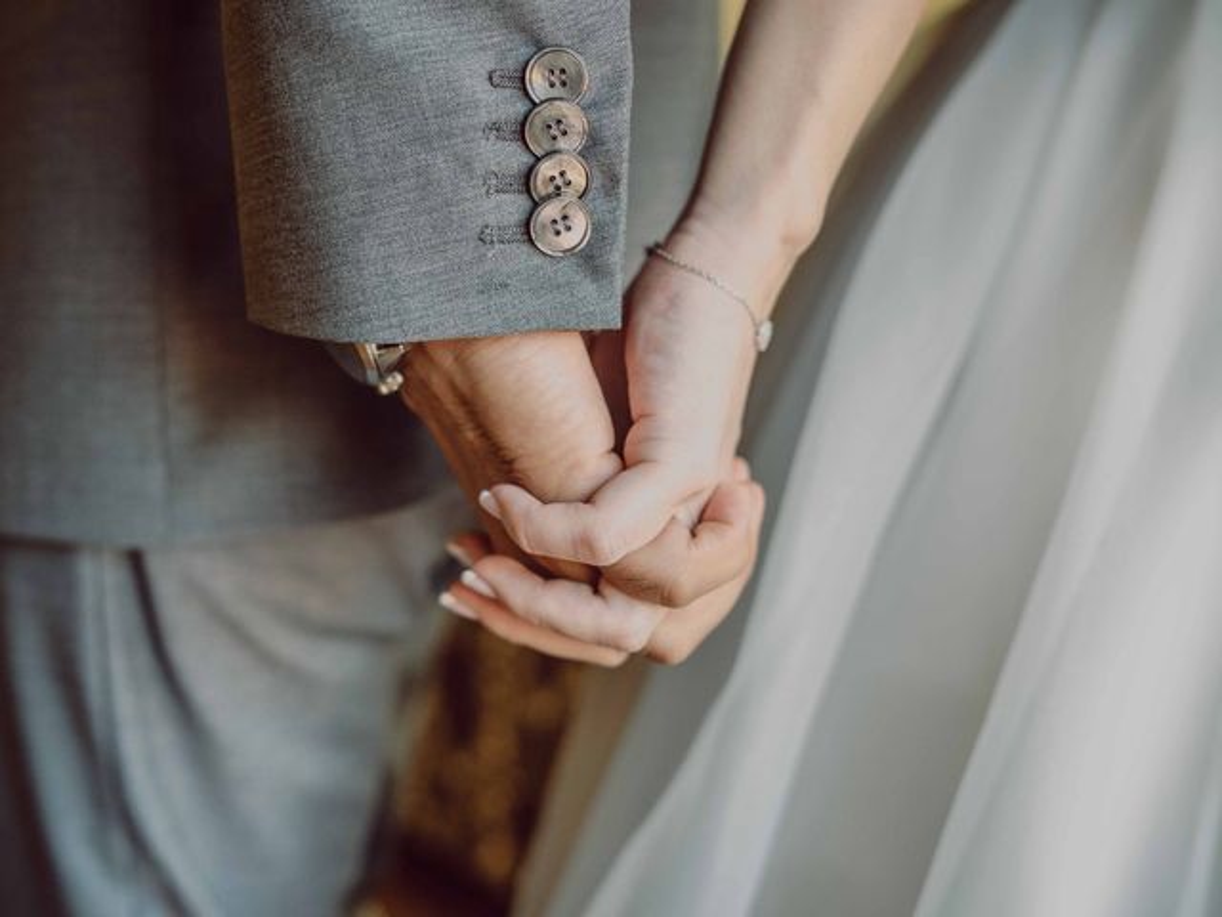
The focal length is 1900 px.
How far is the wristwatch at (373, 363) to the silver chain bracelet at (720, 287)? Answer: 11.1 cm.
please estimate depth for the silver chain bracelet Answer: 58.7 cm.
Give the depth of the wristwatch relative to the camera. Answer: 55.3 cm.
